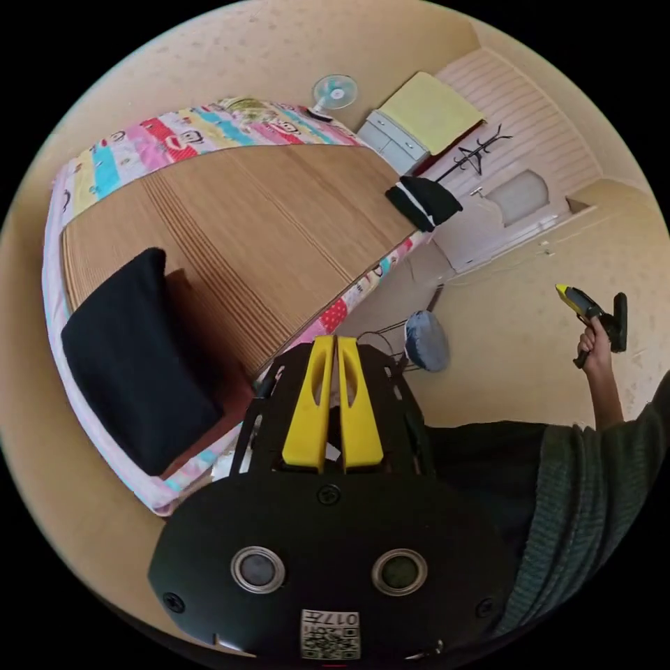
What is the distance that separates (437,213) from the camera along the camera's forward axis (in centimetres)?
74.5
